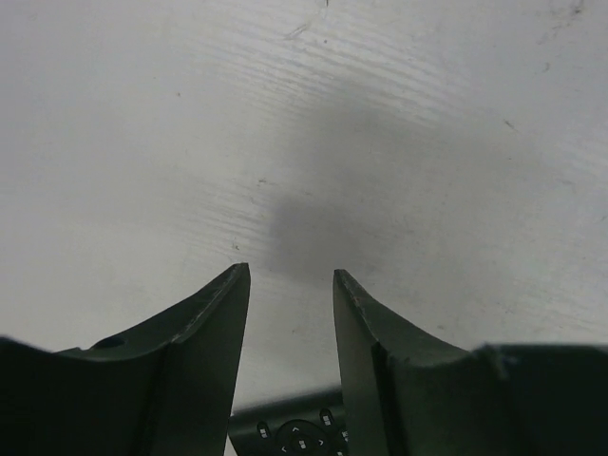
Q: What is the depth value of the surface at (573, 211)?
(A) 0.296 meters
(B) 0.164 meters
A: B
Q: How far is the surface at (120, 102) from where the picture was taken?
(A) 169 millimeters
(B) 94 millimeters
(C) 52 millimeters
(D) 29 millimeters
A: A
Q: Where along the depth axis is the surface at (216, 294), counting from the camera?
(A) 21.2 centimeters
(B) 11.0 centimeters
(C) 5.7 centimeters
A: B
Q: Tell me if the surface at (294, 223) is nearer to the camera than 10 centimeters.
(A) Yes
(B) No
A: B
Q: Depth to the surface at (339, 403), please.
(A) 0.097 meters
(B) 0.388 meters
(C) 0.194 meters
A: C
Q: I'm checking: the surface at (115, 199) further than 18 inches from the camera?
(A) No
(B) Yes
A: A
